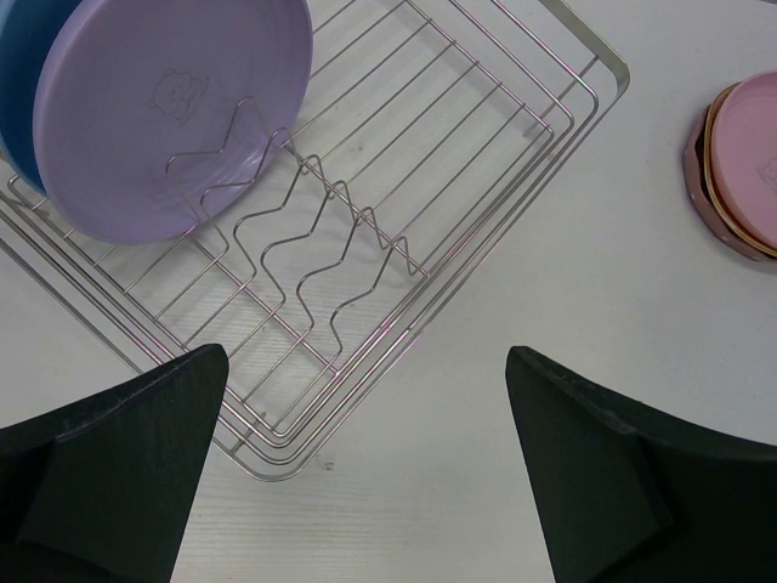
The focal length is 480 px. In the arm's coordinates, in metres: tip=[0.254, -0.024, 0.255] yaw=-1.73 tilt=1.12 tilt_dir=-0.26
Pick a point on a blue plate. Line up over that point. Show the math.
Blue plate: at (30, 23)
Spot straight below the gripper: (315, 387)
Gap right in the image ≈ -0.138 m
Gap up in the image ≈ 0.143 m
Image right, in the arm's axes = (cos(yaw), sin(yaw)) = (cos(-1.73), sin(-1.73)) = (-0.159, -0.987)
Image up, in the arm's axes = (-sin(yaw), cos(yaw)) = (0.987, -0.159)
Move = gap right · image right + gap up · image up = -0.138 · (-0.159, -0.987) + 0.143 · (0.987, -0.159) = (0.163, 0.113) m
New position = tip + move = (0.254, -0.024) + (0.163, 0.113) = (0.417, 0.089) m
Length of the move = √(0.163² + 0.113²) = 0.198 m
Lined up already (within 0.02 m)? 0.198 ≥ 0.02, so no
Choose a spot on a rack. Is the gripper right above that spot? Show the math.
Rack: at (430, 136)
Spot straight below the gripper: (315, 387)
Gap right in the image ≈ 0.097 m
Gap up in the image ≈ 0.228 m
Image right, in the arm's axes = (cos(yaw), sin(yaw)) = (cos(-1.73), sin(-1.73)) = (-0.159, -0.987)
Image up, in the arm's axes = (-sin(yaw), cos(yaw)) = (0.987, -0.159)
Move = gap right · image right + gap up · image up = 0.097 · (-0.159, -0.987) + 0.228 · (0.987, -0.159) = (0.210, -0.132) m
New position = tip + move = (0.254, -0.024) + (0.210, -0.132) = (0.464, -0.156) m
Length of the move = √(0.210² + (-0.132)²) = 0.248 m
Lined up (within 0.02 m)? 0.248 ≥ 0.02, so no
